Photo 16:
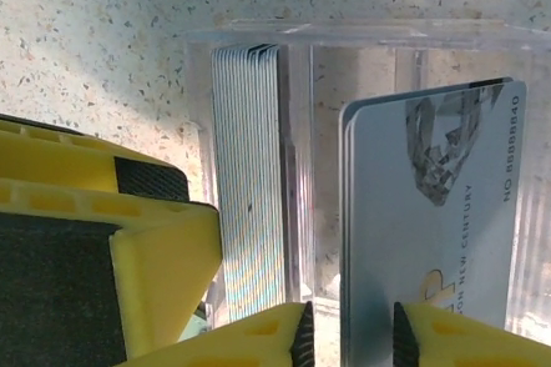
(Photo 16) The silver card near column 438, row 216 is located 0.029 meters from the end effector's fingertips.
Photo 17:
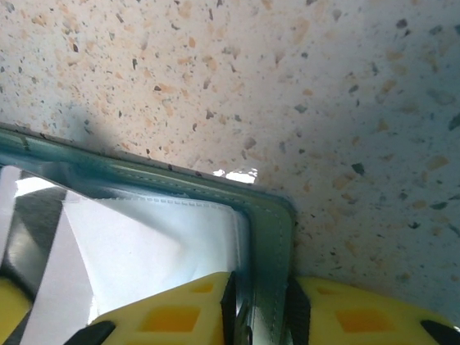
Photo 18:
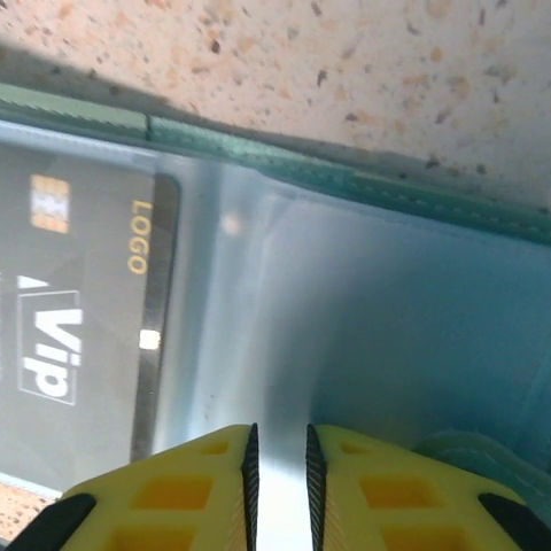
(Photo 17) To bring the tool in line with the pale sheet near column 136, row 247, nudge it left.
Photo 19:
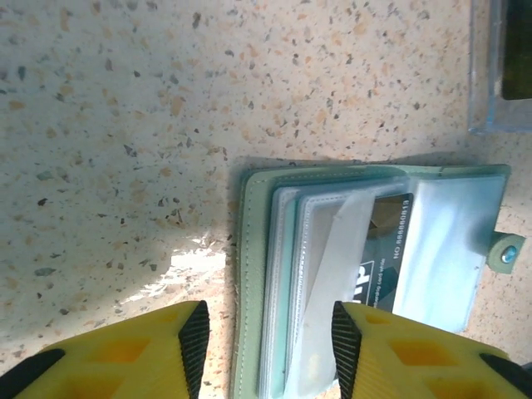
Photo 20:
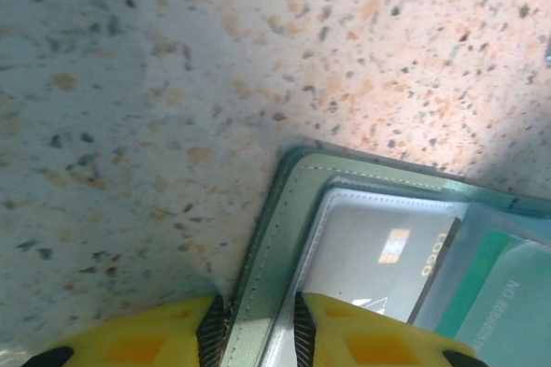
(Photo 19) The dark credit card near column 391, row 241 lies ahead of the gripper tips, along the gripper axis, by 0.050 meters.
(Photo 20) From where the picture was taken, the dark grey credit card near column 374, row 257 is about 0.101 meters away.
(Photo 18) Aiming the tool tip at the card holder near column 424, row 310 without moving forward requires 0.026 meters to the right and 0.030 meters up.
